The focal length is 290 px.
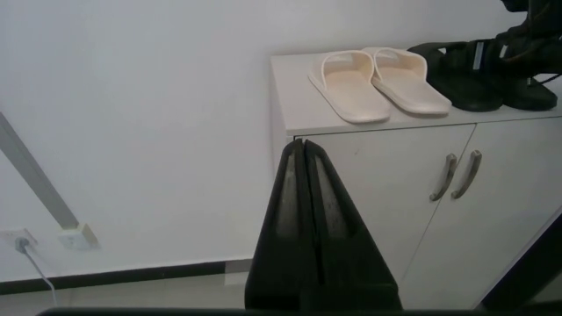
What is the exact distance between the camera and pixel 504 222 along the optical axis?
1.935 ft

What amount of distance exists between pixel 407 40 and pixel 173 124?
1.968ft

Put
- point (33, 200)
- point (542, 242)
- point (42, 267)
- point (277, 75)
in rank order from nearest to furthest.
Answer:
1. point (277, 75)
2. point (542, 242)
3. point (33, 200)
4. point (42, 267)

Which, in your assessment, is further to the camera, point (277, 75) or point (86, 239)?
point (86, 239)

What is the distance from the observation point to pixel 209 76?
654 mm

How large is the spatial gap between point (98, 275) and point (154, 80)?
796 mm

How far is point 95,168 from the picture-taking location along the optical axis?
0.76 metres

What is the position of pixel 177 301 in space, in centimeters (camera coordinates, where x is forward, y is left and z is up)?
(100.6, 35.4, -49.4)

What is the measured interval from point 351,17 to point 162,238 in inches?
33.92

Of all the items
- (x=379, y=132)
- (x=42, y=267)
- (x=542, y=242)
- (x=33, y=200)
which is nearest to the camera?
(x=379, y=132)

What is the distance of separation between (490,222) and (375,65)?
419mm

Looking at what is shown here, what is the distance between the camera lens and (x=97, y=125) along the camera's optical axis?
0.69 m

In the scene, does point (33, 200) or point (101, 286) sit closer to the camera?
point (33, 200)

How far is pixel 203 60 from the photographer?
0.63m

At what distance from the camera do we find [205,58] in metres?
0.63

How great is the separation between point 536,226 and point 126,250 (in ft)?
3.79

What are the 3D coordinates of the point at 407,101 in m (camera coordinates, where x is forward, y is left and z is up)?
(0.411, -0.188, 0.088)

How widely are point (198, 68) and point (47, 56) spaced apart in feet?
1.00

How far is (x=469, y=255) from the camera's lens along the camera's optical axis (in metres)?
0.66

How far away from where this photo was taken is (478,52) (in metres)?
0.48

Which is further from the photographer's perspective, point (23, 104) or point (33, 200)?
point (33, 200)

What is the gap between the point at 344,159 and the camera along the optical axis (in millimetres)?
428

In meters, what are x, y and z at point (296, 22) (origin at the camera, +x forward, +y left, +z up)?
(0.615, -0.040, 0.302)
